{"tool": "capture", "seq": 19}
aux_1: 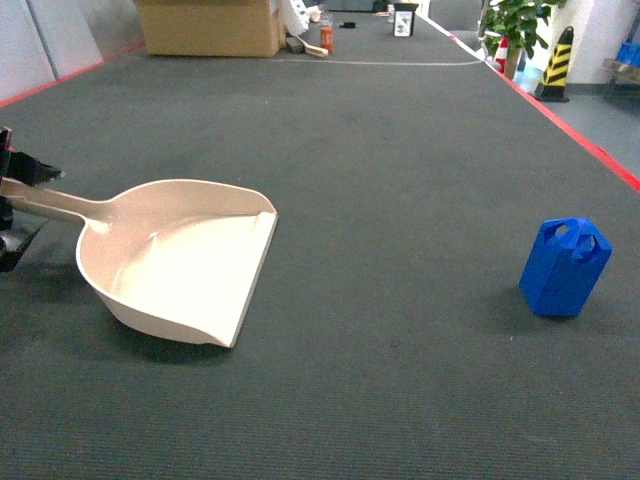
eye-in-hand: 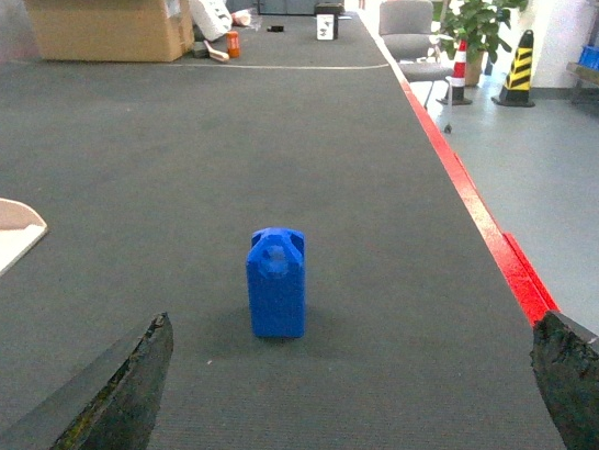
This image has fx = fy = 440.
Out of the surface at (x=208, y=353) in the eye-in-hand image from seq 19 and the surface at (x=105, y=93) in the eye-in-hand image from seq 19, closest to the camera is the surface at (x=208, y=353) in the eye-in-hand image from seq 19.
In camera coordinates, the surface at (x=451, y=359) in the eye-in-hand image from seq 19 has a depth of 363 millimetres.
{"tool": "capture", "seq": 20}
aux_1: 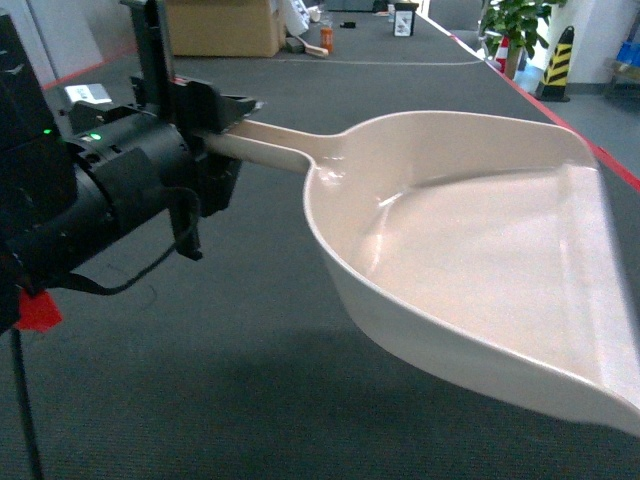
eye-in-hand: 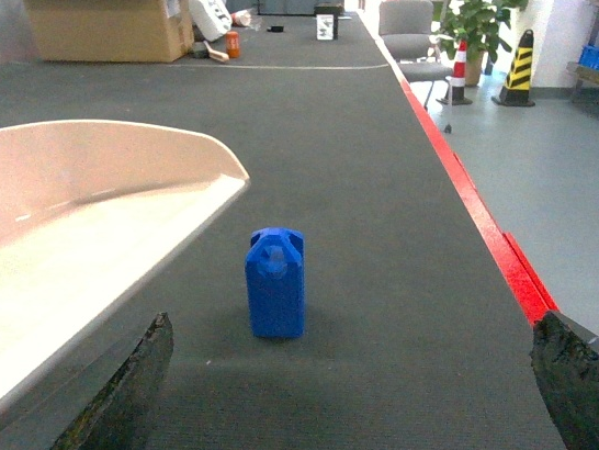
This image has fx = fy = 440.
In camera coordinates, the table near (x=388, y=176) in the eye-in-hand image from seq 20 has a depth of 699 millimetres.
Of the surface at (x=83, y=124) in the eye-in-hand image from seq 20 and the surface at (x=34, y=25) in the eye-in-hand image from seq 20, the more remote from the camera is the surface at (x=34, y=25) in the eye-in-hand image from seq 20.
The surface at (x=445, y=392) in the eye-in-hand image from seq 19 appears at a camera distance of 334 millimetres.
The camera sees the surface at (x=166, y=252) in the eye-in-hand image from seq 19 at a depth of 511 millimetres.
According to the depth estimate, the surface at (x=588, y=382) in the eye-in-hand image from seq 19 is 77 millimetres from the camera.
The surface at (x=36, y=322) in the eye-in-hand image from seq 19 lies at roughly 410 millimetres from the camera.
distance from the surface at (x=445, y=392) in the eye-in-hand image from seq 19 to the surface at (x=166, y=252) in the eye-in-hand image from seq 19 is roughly 334 millimetres
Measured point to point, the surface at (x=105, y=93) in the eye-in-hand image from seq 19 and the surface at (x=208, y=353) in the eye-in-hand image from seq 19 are 971 millimetres apart.
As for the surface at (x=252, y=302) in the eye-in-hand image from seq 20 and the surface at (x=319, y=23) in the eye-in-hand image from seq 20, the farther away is the surface at (x=319, y=23) in the eye-in-hand image from seq 20.
